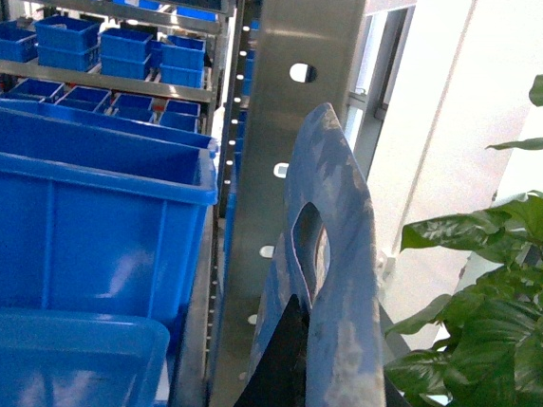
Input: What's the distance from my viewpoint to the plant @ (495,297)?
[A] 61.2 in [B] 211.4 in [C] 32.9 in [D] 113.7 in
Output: C
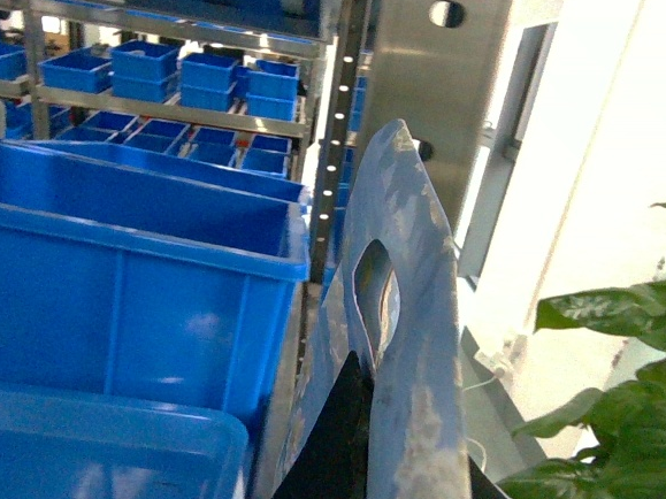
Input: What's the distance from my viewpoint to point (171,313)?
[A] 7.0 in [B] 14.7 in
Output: B
